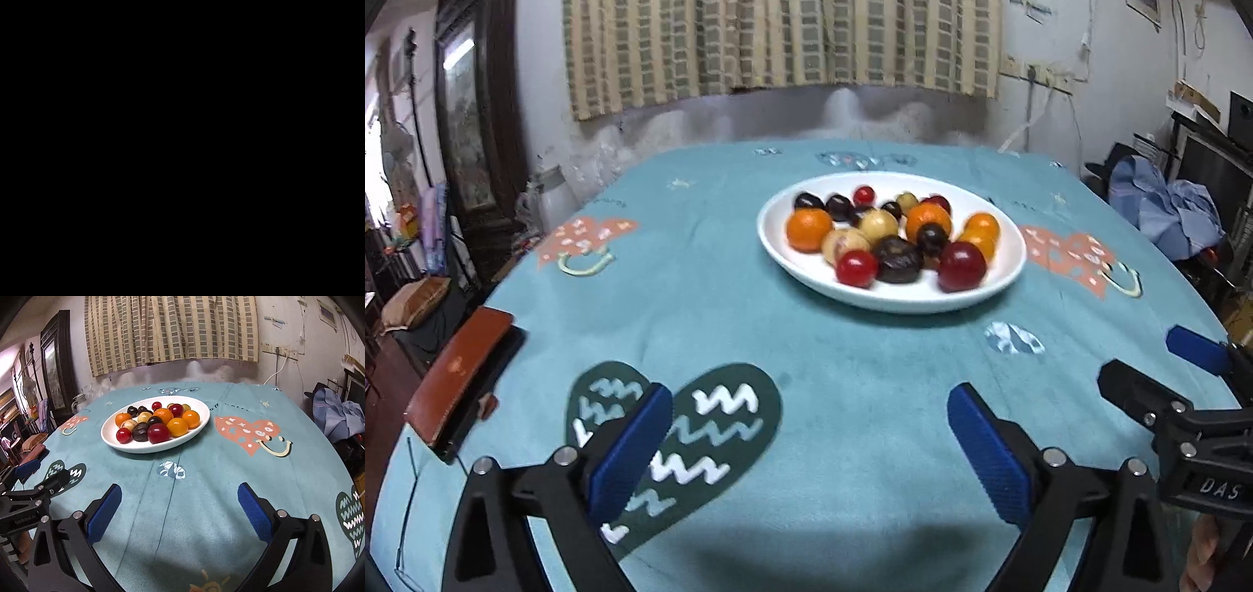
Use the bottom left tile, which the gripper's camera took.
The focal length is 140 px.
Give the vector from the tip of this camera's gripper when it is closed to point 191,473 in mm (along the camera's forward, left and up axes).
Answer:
(76, -15, -6)

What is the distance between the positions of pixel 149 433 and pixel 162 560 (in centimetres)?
19.9

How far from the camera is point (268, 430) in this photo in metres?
0.259

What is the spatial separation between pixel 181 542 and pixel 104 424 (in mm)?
302

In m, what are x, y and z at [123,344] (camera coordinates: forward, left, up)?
(0.857, 0.465, 0.821)

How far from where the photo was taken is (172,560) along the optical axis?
11.1cm

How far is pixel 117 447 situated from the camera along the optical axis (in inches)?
8.79

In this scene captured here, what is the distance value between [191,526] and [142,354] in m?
1.030

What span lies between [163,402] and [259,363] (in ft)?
3.008

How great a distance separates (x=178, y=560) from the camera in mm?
110

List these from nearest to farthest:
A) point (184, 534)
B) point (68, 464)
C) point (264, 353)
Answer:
1. point (184, 534)
2. point (68, 464)
3. point (264, 353)

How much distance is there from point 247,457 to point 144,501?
0.570ft

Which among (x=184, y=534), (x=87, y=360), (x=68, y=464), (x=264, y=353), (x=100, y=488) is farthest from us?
(x=87, y=360)

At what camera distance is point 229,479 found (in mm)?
186

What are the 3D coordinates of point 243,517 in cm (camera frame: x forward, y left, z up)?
(13.8, -7.5, -8.6)

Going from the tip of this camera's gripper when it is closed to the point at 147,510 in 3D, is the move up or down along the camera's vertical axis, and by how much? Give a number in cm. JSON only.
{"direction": "down", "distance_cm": 4.9}

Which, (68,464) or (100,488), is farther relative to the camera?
(68,464)

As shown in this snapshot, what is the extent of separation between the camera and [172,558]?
4.45 inches

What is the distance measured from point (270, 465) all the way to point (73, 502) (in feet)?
1.098

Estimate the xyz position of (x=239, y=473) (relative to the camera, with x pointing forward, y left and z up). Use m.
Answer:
(0.190, -0.086, -0.043)

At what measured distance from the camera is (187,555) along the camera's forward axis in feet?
0.373

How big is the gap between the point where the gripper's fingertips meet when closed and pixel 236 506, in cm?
8.2

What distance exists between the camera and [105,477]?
0.215m

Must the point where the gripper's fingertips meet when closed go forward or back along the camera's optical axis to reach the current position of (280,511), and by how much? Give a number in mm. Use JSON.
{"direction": "back", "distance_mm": 68}

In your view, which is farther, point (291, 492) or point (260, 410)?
point (260, 410)

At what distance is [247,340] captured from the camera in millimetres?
658

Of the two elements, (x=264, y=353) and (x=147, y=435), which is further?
(x=264, y=353)
